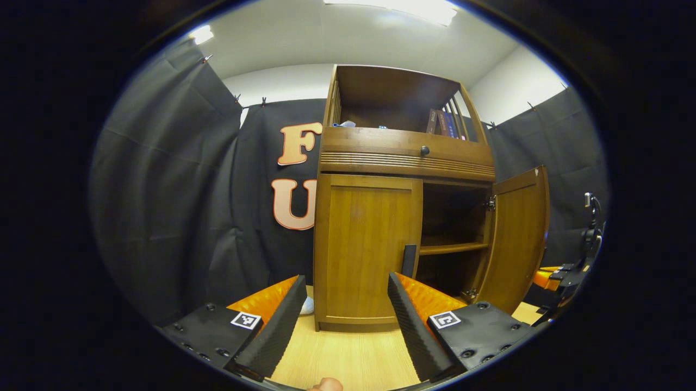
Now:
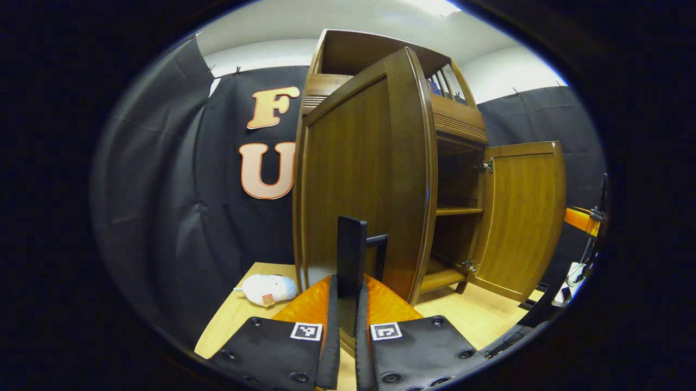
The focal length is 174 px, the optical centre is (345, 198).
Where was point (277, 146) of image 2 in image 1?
[305, 183]
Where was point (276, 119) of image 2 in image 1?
[303, 156]
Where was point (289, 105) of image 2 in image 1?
[314, 142]
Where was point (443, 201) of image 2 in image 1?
[454, 237]
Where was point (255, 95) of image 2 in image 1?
[283, 131]
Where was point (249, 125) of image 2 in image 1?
[279, 161]
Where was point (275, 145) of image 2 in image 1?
[303, 182]
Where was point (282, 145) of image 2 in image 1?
[309, 182]
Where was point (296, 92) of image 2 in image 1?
[319, 128]
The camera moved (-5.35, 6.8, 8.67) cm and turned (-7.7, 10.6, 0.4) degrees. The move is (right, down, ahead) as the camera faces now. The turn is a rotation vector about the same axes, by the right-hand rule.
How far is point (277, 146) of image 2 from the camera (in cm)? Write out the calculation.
Match in image 1: (305, 183)
Lens distortion: too large to triangulate
Depth by eye ≈ 78.6 cm
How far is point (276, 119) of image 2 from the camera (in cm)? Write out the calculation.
Match in image 1: (303, 156)
Lens distortion: too large to triangulate
Depth by eye ≈ 77.3 cm
